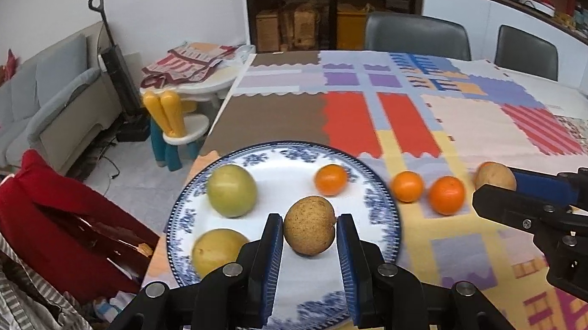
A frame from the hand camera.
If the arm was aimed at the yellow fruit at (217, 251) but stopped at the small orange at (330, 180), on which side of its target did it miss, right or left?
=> right
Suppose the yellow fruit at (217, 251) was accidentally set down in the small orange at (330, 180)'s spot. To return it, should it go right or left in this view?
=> left
